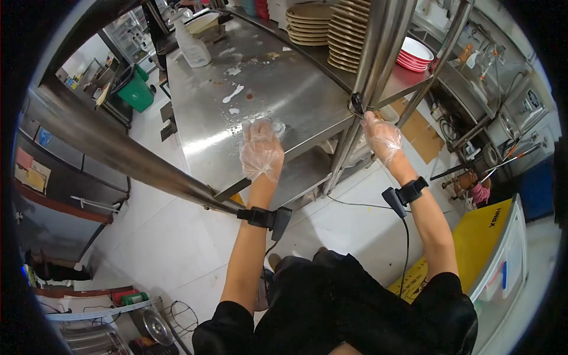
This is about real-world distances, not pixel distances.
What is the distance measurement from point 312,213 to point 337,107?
1005 mm

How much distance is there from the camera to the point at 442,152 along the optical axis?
1405 millimetres

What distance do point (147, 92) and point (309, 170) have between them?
8.081 feet

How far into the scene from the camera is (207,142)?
0.431 m

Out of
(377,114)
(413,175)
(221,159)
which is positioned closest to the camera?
(413,175)

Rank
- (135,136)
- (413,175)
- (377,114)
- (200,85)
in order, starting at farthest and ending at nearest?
(135,136)
(377,114)
(200,85)
(413,175)

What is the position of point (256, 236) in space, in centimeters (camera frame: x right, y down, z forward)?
(-6.2, 10.2, 33.3)

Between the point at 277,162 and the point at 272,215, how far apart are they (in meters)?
0.106

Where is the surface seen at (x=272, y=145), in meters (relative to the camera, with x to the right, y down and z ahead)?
(-0.033, -0.076, 0.363)

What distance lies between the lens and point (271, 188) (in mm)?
366

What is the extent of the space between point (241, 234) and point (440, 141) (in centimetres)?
213.6

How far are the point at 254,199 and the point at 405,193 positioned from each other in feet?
1.005

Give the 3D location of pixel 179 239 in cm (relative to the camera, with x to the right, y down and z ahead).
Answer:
(-101.0, 52.3, 140.1)

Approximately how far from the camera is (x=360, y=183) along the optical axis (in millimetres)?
1424

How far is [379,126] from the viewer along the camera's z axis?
0.339 meters

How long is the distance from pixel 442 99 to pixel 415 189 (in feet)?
6.854

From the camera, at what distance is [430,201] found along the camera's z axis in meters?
0.266

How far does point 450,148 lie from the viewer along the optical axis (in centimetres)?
140.9

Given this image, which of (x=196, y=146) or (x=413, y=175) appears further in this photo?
(x=196, y=146)

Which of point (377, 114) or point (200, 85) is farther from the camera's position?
point (377, 114)

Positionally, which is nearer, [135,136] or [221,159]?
[221,159]

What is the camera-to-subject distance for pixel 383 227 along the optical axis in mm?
1346

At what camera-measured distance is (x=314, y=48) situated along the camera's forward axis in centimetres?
49.4
